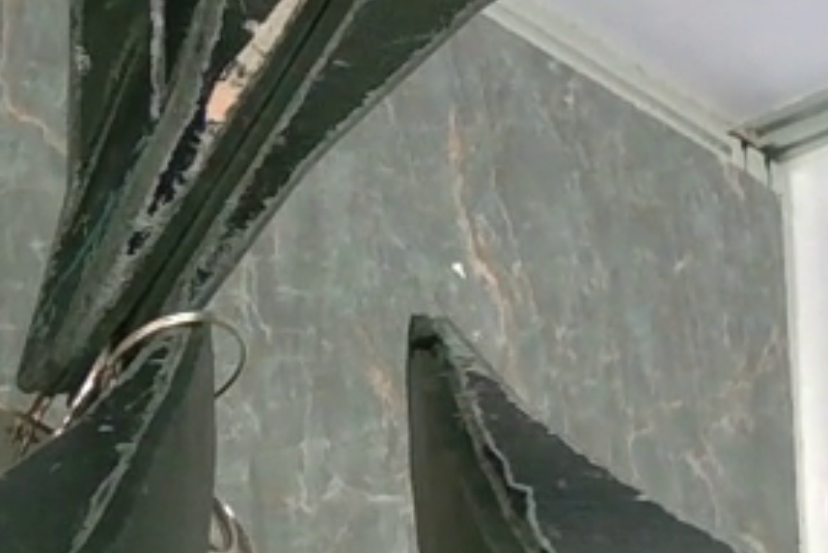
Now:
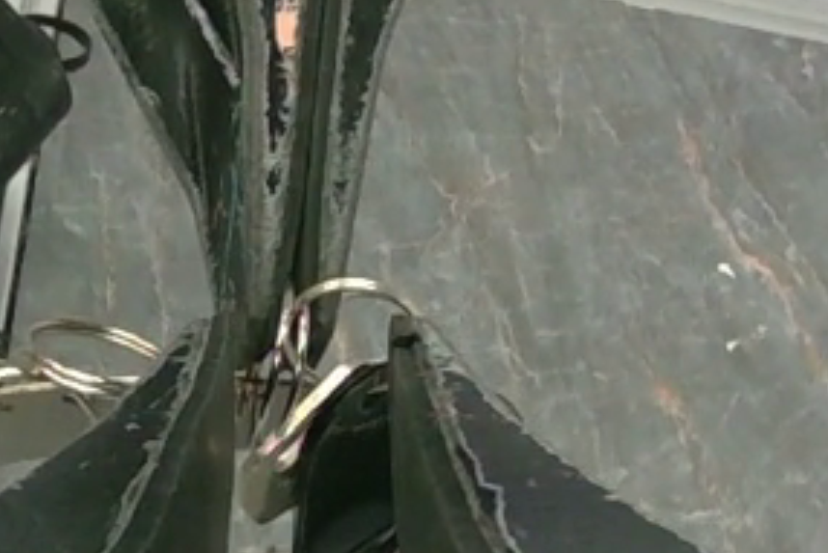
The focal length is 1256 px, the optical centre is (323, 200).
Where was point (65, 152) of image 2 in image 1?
out of view
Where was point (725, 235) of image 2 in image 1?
[464, 236]
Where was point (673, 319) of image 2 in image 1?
[402, 305]
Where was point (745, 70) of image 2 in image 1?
[518, 83]
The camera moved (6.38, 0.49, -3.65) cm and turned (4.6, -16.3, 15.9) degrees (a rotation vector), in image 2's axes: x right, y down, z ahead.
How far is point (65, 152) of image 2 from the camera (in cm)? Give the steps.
Match in image 1: out of view, so can't triangulate
Depth: about 62.8 cm
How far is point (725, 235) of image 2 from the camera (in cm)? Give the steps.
Match in image 1: (464, 236)
Lens distortion: small
Without the rotation = (464, 236) rotated by (-4.6, 16.3, -15.9) degrees = (865, 248)
Parallax in x = 865 - 725 = 140 px
Pixels from centre = 865 - 323 = 542 px
Depth = (focal length * move right - pixels from centre * move ahead) / parallax = (1256 * 6.38 - 542 * (-3.65)) / 140 = (8013.28 - (-1978.3)) / 140 = 9991.58 / 140 = 71.4 cm
